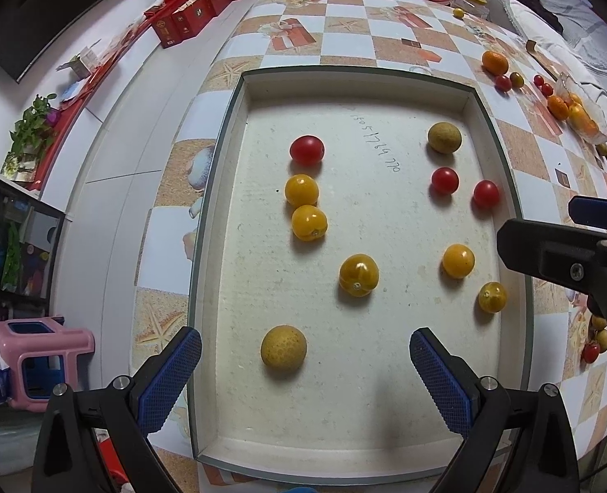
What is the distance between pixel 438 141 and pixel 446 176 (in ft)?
0.11

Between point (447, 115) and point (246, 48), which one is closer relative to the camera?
point (447, 115)

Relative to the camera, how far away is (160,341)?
0.15 metres

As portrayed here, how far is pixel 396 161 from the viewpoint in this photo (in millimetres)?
174

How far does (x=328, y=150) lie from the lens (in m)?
0.18

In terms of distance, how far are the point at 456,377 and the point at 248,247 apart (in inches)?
5.58

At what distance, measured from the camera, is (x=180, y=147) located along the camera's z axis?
197 millimetres

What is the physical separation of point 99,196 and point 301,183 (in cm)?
126.4

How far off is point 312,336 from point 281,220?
78 millimetres

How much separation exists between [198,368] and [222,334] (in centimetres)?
3.1

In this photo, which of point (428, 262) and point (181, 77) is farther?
point (181, 77)

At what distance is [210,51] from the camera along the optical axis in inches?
44.35

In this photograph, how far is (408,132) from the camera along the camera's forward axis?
0.591 ft

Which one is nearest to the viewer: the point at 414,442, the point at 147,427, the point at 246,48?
the point at 147,427

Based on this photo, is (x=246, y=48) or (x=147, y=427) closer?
(x=147, y=427)

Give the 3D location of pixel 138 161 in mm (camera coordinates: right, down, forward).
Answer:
(-750, -393, 929)

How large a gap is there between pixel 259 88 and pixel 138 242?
877mm

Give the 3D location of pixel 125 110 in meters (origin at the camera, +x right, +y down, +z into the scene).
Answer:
(-1.041, -0.812, 1.058)

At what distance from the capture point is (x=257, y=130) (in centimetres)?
19.4

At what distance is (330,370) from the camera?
0.14 metres

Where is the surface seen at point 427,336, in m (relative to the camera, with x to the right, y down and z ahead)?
(0.054, 0.038, 0.096)

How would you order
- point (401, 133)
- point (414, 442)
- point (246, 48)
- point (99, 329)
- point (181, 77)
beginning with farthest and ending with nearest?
point (181, 77)
point (99, 329)
point (246, 48)
point (401, 133)
point (414, 442)

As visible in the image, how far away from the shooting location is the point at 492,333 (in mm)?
136
